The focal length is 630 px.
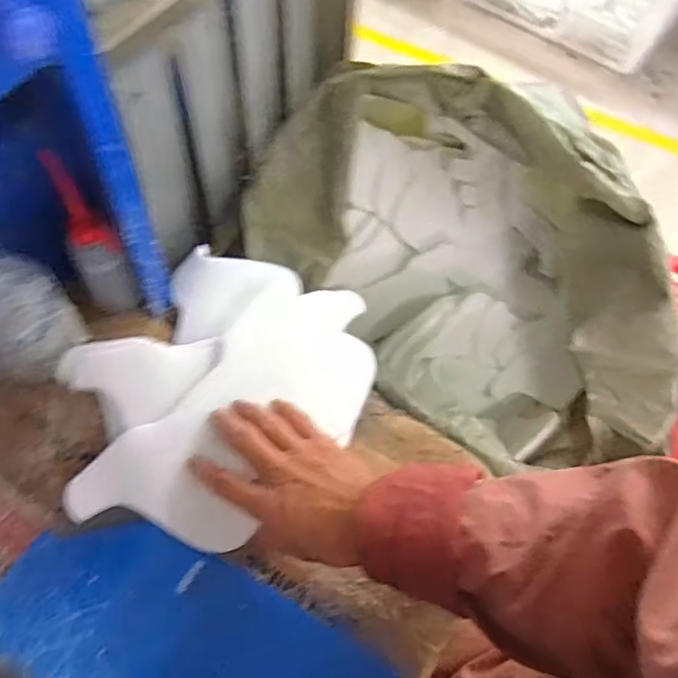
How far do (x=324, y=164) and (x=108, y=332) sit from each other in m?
0.38

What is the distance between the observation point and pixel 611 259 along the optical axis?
2.563 feet

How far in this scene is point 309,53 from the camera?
91.1cm

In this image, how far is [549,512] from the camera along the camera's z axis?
404mm

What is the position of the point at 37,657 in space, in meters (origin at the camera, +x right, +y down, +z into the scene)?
(-0.221, 0.234, 0.463)

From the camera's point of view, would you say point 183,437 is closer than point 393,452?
Yes

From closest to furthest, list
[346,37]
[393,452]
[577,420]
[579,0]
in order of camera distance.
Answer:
[393,452] < [577,420] < [346,37] < [579,0]

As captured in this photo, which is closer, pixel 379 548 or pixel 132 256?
pixel 379 548

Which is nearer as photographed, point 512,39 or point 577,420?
point 577,420

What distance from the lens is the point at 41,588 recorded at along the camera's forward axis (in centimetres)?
49.0

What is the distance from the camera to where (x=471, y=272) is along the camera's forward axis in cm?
103.0

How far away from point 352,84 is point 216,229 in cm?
28.2

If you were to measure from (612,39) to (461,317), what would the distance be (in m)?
1.33

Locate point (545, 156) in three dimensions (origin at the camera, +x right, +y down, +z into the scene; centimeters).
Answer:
(23.7, -21.0, 72.6)

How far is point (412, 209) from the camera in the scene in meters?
1.02

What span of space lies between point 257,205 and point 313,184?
0.266 feet

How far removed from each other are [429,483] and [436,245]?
65.9 centimetres

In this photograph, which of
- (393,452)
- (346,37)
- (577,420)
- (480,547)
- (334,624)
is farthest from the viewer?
(346,37)

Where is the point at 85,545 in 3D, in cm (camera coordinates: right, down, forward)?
(-20.3, 16.6, 50.8)

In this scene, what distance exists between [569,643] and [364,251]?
0.72m

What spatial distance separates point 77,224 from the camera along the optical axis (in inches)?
21.62

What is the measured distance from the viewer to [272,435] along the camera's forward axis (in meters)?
0.49

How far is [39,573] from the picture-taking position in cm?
49.6
